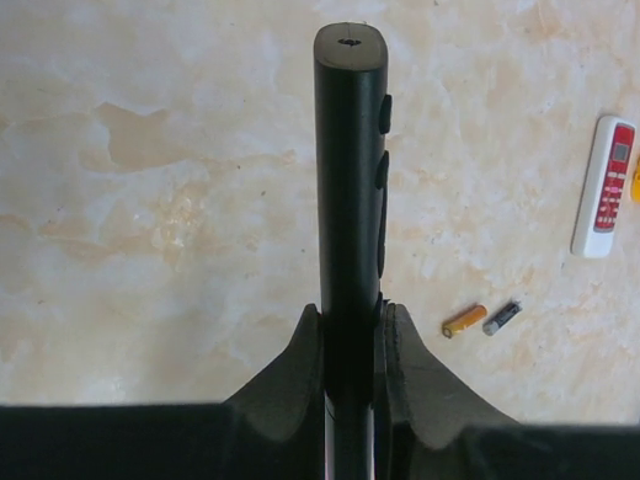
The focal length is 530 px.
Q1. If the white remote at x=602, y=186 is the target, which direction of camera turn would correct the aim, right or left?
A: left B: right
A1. B: right

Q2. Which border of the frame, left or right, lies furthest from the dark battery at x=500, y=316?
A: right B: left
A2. B: left

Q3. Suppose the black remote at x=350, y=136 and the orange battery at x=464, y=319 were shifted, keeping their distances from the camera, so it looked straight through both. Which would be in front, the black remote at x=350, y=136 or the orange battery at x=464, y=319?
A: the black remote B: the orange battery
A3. A: the black remote

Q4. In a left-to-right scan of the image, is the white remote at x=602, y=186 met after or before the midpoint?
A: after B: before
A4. A: after

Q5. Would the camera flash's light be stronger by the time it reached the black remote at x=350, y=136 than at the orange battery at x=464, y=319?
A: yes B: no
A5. A: yes

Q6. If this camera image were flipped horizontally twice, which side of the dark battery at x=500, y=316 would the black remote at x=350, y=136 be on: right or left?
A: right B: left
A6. B: left

